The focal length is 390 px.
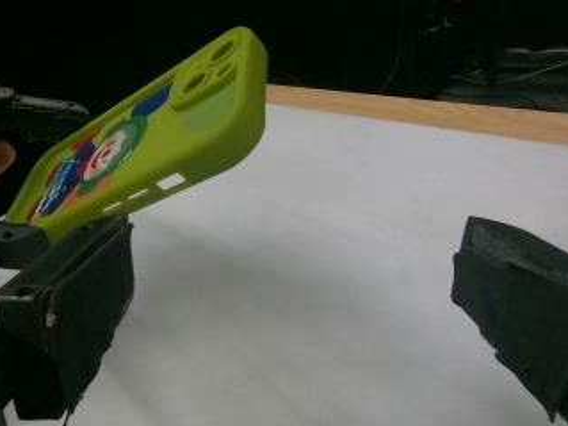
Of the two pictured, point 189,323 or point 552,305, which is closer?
point 552,305

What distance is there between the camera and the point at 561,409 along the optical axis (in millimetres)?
70

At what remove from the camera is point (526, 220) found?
0.30 m

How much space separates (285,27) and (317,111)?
1.18 metres

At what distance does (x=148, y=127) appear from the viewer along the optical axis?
0.504ft

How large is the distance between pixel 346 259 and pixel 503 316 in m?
0.22

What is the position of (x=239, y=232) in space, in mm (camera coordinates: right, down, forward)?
(-41, 18, 350)

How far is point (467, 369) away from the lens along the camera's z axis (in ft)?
0.72

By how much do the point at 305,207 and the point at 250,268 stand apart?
82 millimetres

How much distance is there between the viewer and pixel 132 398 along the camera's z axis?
242 mm

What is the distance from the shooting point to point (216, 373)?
0.805 feet

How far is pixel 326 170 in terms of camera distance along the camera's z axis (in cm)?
40.0

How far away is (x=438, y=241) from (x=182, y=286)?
0.661 ft

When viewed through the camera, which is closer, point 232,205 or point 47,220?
point 47,220

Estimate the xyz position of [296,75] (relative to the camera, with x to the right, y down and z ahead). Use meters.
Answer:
(0.050, -0.579, 1.639)

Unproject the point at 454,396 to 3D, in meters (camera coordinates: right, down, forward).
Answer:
(0.090, 0.097, 0.210)

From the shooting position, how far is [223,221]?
367mm

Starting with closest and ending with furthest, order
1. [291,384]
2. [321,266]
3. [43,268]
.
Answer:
[43,268] < [291,384] < [321,266]

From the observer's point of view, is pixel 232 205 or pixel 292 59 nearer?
pixel 232 205

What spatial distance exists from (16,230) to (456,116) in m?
0.46

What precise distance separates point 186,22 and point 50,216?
133.0 centimetres

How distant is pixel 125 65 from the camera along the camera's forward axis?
45.77 inches

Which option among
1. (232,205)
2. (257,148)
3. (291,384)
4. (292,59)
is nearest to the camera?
(291,384)
